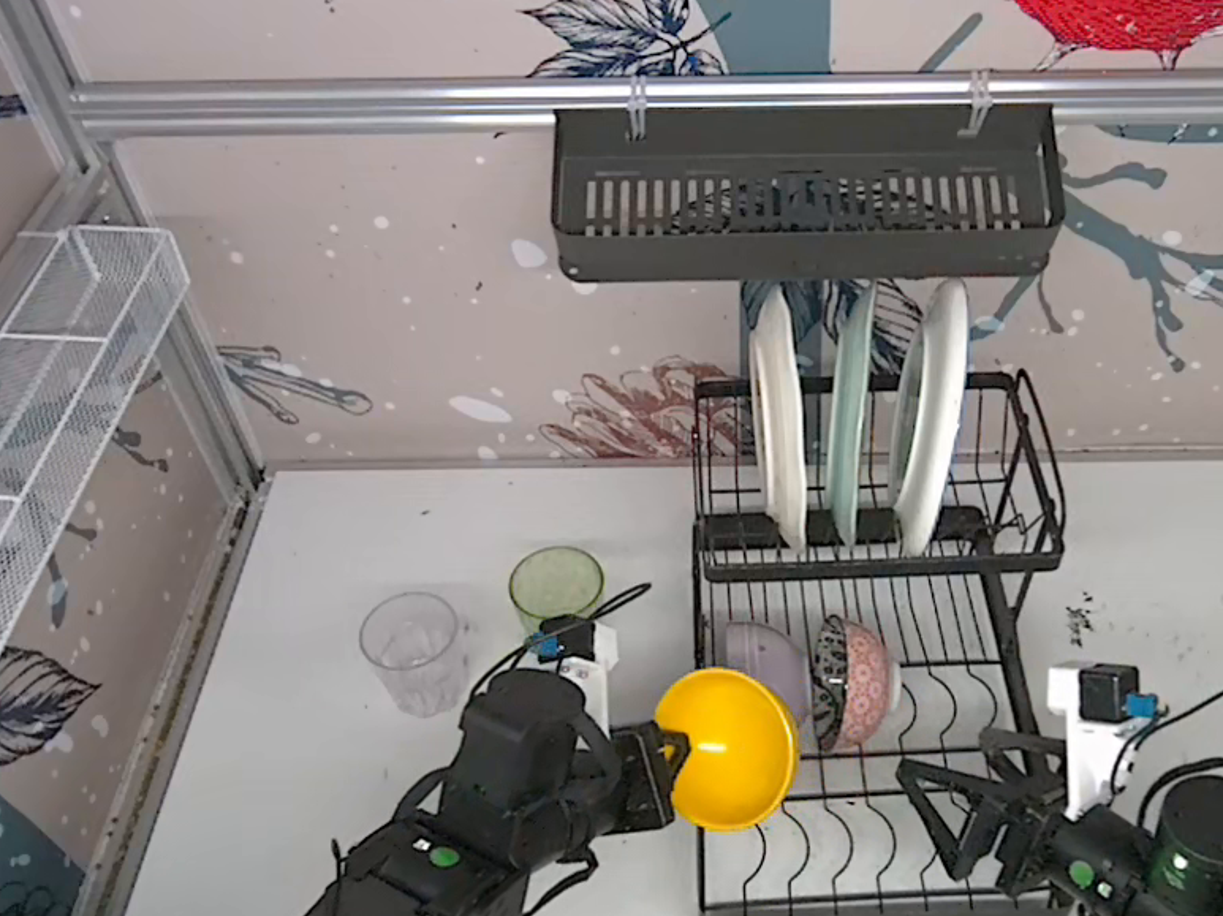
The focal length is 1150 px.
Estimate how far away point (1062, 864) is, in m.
0.689
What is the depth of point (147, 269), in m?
0.887
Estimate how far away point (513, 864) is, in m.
0.639
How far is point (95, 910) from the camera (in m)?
0.975
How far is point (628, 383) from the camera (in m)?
1.205
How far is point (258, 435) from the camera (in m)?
1.248
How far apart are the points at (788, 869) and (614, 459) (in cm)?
52.5
